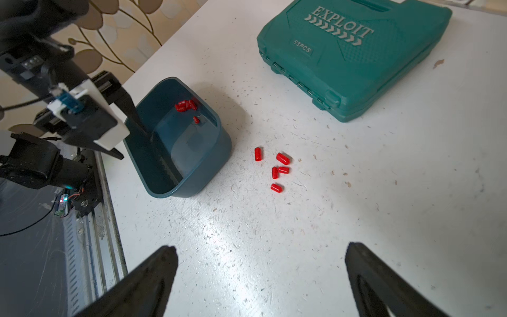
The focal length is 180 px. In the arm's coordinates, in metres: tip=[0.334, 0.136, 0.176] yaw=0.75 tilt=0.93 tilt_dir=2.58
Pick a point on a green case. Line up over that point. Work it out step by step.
Green case: pixel (344, 47)
Going straight down, the gripper lands at: (297, 247)
Gap right in the image ≈ 0.097 m
Gap up in the image ≈ 0.254 m
Image right, in the arm's axes = (cos(yaw), sin(yaw)) = (cos(0.75), sin(0.75)) = (0.732, 0.682)
Image up, in the arm's axes = (-sin(yaw), cos(yaw)) = (-0.682, 0.732)
Move = gap right × image right + gap up × image up = 0.097 × (0.732, 0.682) + 0.254 × (-0.682, 0.732) = (-0.102, 0.252) m
Goal = tip + move = (0.334, 0.136) + (-0.102, 0.252) = (0.232, 0.388) m
Length of the move = √((-0.102)² + 0.252²) = 0.272 m
Lined up to begin with (within 0.02 m)? 0.272 ≥ 0.02, so no
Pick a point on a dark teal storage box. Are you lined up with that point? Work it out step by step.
Dark teal storage box: pixel (178, 156)
Going straight down, the gripper lands at: (297, 247)
Gap right in the image ≈ -0.237 m
Gap up in the image ≈ 0.158 m
Image right, in the arm's axes = (cos(yaw), sin(yaw)) = (cos(0.75), sin(0.75)) = (0.732, 0.682)
Image up, in the arm's axes = (-sin(yaw), cos(yaw)) = (-0.682, 0.732)
Move = gap right × image right + gap up × image up = -0.237 × (0.732, 0.682) + 0.158 × (-0.682, 0.732) = (-0.281, -0.046) m
Goal = tip + move = (0.334, 0.136) + (-0.281, -0.046) = (0.053, 0.090) m
Length of the move = √((-0.281)² + (-0.046)²) = 0.285 m
Lined up (within 0.02 m)? 0.285 ≥ 0.02, so no
